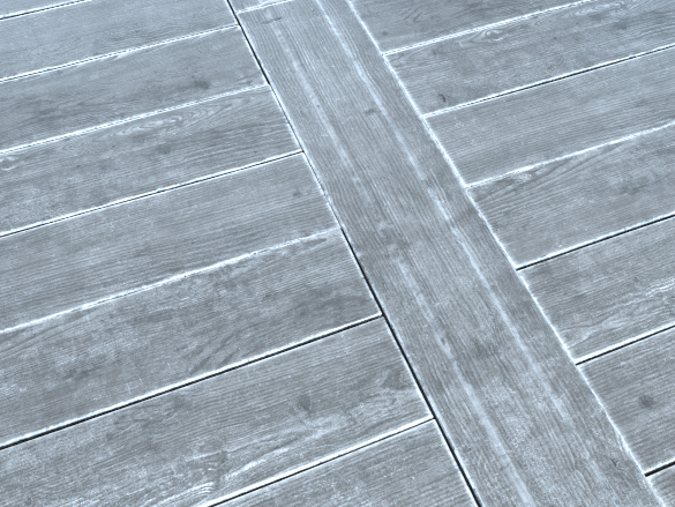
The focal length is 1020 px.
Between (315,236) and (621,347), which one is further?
(315,236)

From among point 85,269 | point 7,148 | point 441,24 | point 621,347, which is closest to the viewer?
point 621,347

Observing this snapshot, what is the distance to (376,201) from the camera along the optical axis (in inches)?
61.5

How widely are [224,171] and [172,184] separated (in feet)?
0.27

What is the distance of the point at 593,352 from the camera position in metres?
1.39

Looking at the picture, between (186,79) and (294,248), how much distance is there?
423 millimetres

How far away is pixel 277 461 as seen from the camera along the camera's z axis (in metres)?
1.31

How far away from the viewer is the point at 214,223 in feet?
5.09

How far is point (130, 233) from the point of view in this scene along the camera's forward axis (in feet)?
5.06

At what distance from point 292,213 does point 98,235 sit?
0.29 metres

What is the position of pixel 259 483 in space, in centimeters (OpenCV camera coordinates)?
(-9, 28, 129)

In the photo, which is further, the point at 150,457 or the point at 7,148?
the point at 7,148

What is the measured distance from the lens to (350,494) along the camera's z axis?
128cm

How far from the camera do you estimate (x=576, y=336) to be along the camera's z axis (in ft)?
4.62

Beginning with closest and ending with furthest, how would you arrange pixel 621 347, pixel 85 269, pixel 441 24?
pixel 621 347 → pixel 85 269 → pixel 441 24

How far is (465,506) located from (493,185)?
53cm

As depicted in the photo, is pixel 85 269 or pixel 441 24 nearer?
pixel 85 269

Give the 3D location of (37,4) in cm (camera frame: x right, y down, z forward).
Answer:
(-55, -46, 188)

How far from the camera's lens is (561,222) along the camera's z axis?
1.53 metres

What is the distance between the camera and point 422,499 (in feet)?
4.17

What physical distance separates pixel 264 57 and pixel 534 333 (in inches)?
28.0

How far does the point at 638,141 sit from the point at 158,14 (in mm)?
892

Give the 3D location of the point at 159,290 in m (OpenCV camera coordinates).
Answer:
(-0.25, 0.05, 1.48)
